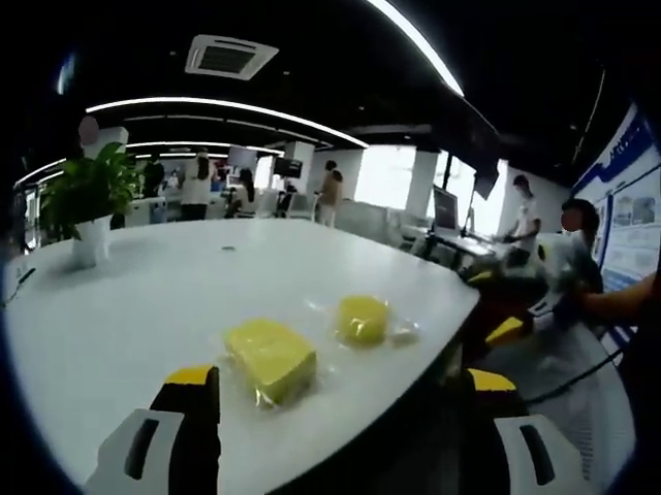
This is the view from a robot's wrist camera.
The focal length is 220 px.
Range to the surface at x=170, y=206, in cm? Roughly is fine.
I'd estimate 225 cm.
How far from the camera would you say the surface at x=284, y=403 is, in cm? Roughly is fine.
19 cm, roughly.
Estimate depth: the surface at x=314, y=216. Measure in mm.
It's roughly 3478 mm from the lens.
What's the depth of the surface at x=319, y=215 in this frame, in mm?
3619 mm, roughly.
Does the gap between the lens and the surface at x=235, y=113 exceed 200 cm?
Yes
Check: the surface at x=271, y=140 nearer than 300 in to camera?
Yes
